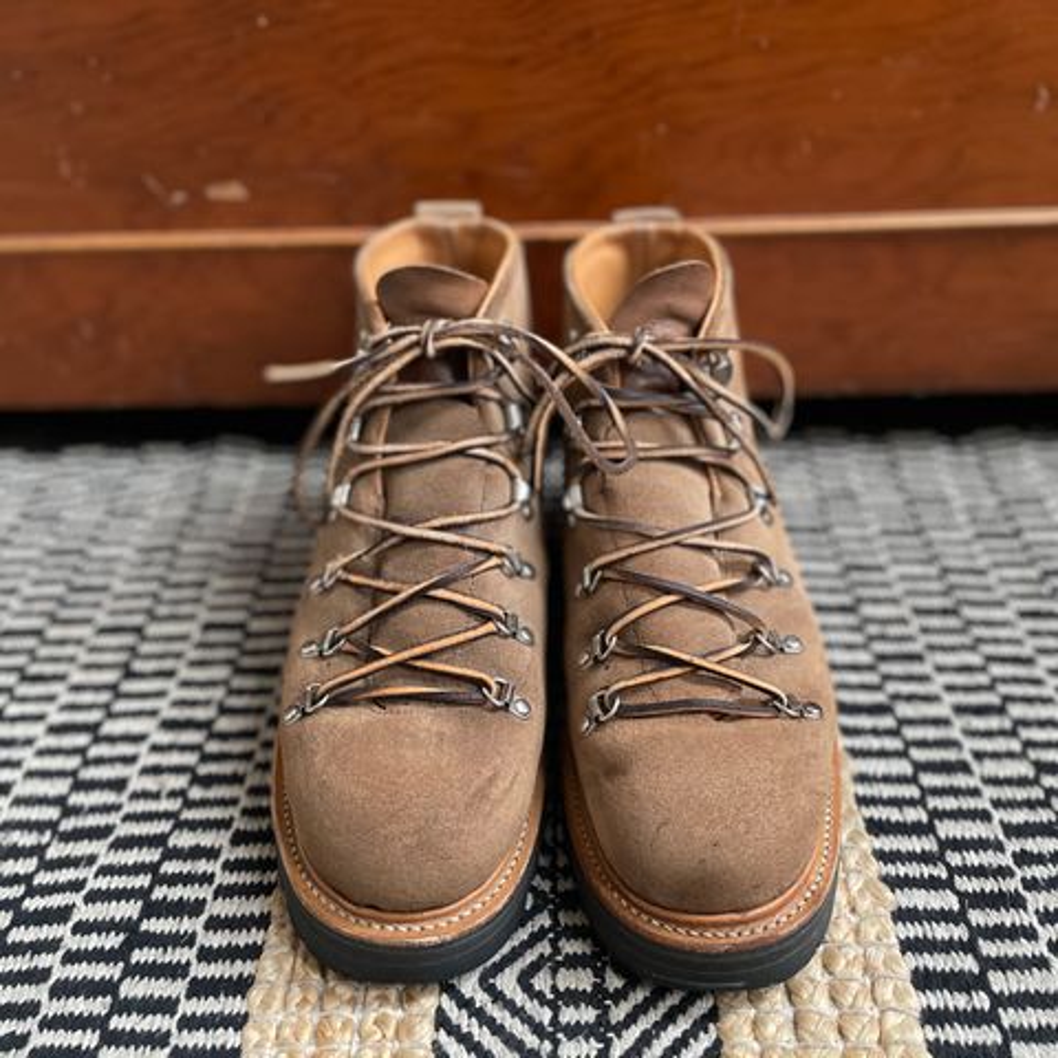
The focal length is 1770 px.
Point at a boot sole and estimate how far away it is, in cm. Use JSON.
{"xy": [704, 935], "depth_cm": 68.0}
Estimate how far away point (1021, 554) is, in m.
0.95
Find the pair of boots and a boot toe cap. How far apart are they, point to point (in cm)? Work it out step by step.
Pair of boots: at (479, 622), depth ~ 75.6 cm
Boot toe cap: at (404, 812), depth ~ 68.8 cm
Offset across the image ~ 7.5 cm
Depth offset = 75.6 - 68.8 = 6.8 cm
Distance = sqrt(offset across the image**2 + depth offset**2) = sqrt(7.5**2 + 6.8**2) = 10.1 cm
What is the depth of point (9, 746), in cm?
83.5
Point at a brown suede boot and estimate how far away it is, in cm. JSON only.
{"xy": [691, 635], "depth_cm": 74.7}
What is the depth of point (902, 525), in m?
0.97
